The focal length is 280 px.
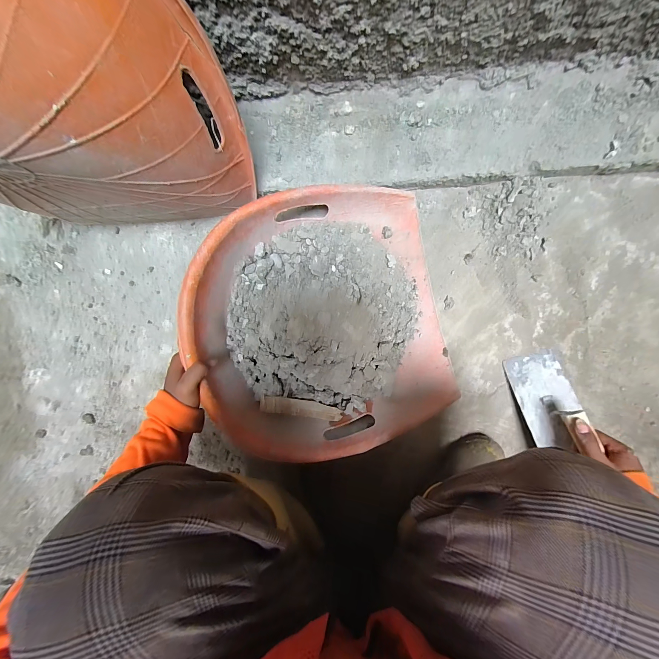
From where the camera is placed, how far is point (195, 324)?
0.41m

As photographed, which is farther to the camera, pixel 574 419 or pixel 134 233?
pixel 134 233

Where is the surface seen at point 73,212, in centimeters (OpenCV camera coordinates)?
(-39.6, -18.1, 43.5)

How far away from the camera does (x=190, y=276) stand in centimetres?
39.4

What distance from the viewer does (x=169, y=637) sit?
0.594 feet

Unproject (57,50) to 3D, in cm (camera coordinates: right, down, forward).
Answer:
(-21.2, -21.7, 21.9)

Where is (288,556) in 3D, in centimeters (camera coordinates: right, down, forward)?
(-4.8, 26.4, 32.7)

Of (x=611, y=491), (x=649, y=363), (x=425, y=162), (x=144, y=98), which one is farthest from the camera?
(x=649, y=363)

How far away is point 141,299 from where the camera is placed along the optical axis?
570mm

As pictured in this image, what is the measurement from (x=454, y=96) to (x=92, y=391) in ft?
2.80

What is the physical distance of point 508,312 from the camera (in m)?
0.53

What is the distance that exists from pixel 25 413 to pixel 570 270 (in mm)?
1086

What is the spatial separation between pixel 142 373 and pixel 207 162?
0.44 metres

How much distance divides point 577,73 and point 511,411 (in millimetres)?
559

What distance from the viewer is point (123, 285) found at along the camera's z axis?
569mm

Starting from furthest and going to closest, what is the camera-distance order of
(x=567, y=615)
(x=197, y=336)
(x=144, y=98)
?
1. (x=197, y=336)
2. (x=144, y=98)
3. (x=567, y=615)

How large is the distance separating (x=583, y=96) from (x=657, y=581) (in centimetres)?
62.0

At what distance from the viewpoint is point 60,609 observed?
0.539ft

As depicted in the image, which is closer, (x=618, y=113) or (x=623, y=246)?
(x=618, y=113)

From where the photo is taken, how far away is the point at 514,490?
0.653 ft

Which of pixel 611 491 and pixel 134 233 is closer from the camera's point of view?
pixel 611 491

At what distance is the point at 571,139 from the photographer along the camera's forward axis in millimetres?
441

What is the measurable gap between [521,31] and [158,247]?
0.65 meters
